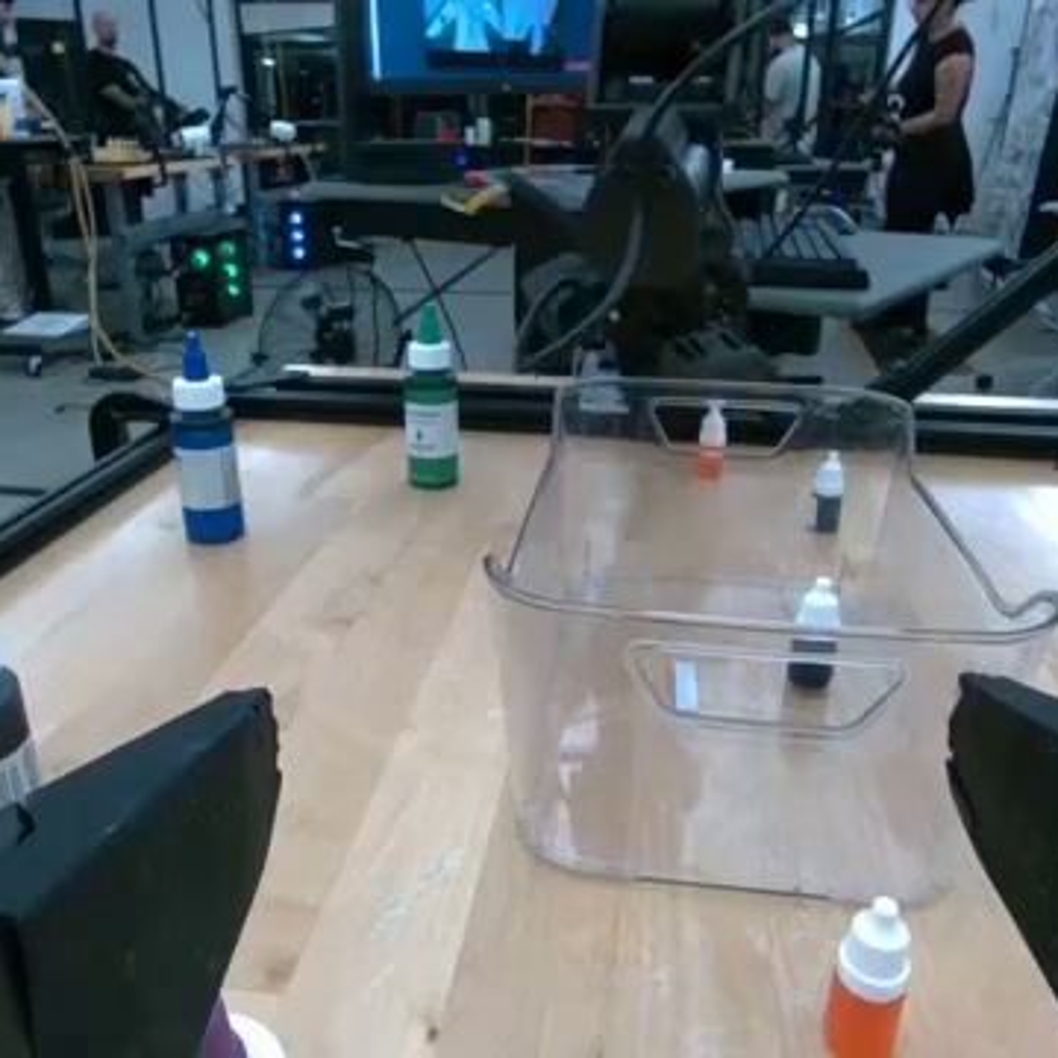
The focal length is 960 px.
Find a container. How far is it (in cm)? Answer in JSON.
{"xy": [703, 777], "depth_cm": 27.7}
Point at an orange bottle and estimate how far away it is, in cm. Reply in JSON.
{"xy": [874, 953], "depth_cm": 23.4}
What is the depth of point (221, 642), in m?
0.45
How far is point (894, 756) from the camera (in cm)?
26.0
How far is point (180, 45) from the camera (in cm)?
411.3
